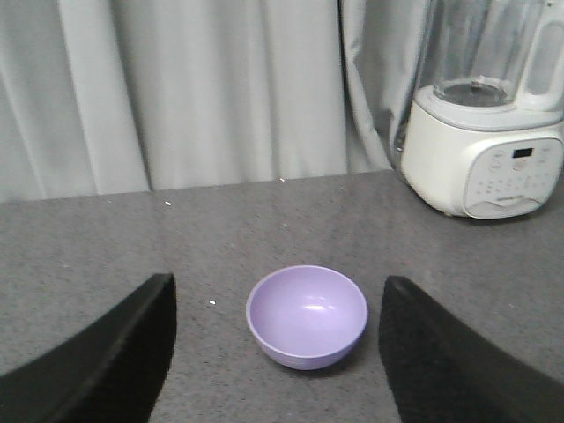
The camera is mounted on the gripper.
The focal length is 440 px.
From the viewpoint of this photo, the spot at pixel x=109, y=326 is 0.086 m away.
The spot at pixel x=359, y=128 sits 0.796 m from the camera.
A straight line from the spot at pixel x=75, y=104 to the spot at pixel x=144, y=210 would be 0.209 m long.
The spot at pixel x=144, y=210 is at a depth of 0.757 m.
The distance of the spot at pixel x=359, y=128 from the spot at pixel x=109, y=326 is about 0.748 m.
